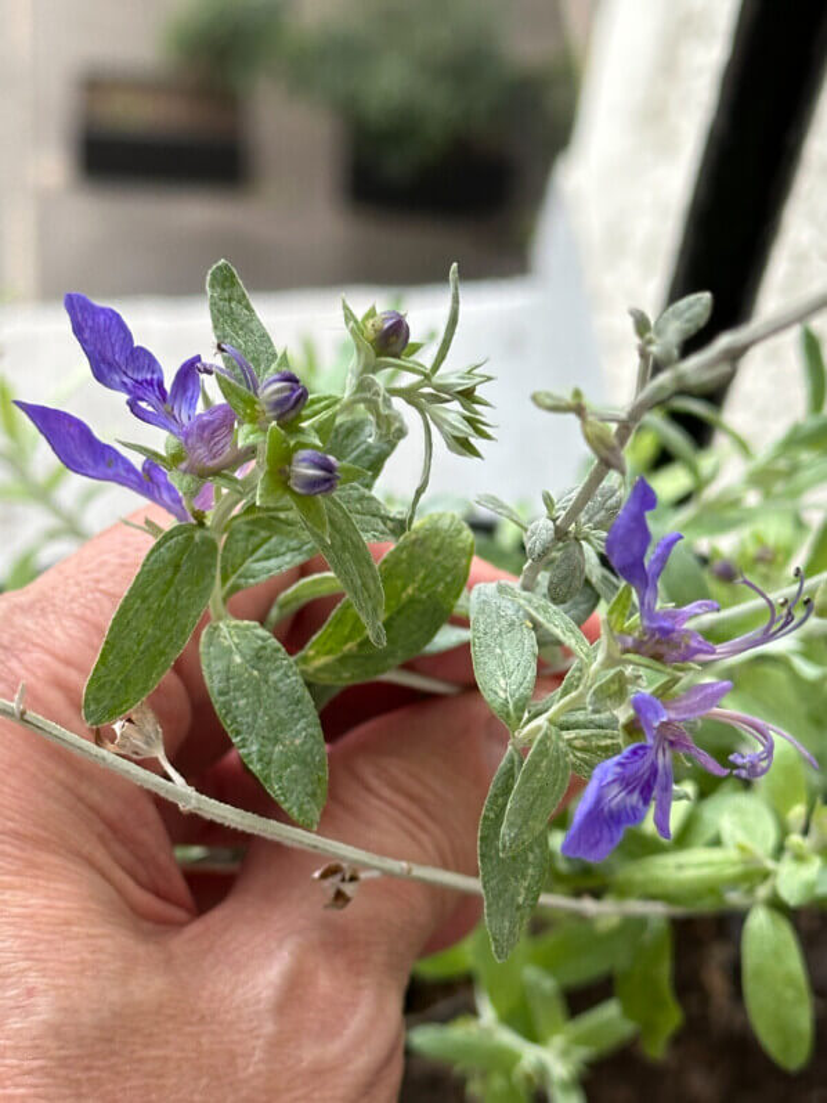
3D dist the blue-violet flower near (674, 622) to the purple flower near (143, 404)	9 centimetres
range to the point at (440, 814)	32 centimetres
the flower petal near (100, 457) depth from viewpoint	26 centimetres
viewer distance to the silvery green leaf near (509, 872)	26 centimetres
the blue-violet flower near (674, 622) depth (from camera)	24 centimetres
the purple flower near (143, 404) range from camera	27 centimetres
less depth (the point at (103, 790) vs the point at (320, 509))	The point at (320, 509)
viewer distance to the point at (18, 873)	28 centimetres
